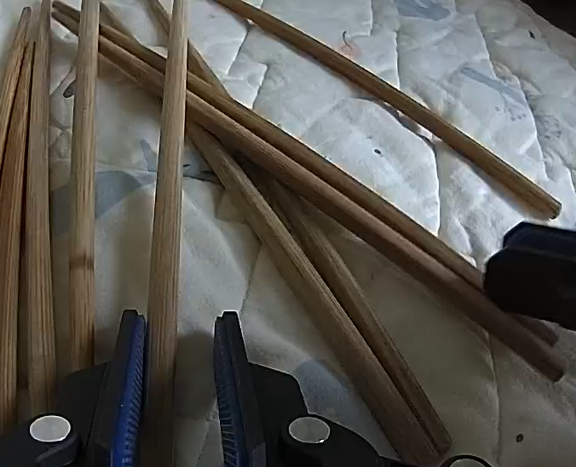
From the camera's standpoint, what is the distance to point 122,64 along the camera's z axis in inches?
7.44

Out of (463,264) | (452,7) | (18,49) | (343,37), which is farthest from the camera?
(452,7)

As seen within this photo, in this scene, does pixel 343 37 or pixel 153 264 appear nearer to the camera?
pixel 153 264

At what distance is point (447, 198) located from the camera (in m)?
0.186

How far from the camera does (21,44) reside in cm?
18.8

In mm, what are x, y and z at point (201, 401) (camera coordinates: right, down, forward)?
(-19, 39, 117)

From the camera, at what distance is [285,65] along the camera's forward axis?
0.223m

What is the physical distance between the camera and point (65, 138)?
160mm

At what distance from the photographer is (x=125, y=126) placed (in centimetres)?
17.2

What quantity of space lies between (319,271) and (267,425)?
0.068 metres

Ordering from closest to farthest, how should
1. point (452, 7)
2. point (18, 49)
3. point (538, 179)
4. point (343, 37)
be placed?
point (18, 49) → point (538, 179) → point (343, 37) → point (452, 7)

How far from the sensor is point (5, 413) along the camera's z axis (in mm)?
99

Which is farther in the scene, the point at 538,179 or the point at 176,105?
the point at 538,179

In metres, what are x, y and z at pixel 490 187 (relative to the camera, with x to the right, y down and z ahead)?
(0.081, -0.017, 0.196)

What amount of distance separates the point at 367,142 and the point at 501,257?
0.077 meters

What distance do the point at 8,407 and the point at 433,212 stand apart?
14.5 centimetres

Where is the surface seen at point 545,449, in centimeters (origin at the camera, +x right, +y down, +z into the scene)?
(7.4, 6.0, 12.5)

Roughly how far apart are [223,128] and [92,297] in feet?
0.239

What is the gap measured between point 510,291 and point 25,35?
21.1 centimetres

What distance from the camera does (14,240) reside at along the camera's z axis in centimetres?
12.7

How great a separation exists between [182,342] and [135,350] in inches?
0.95

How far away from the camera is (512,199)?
0.195m
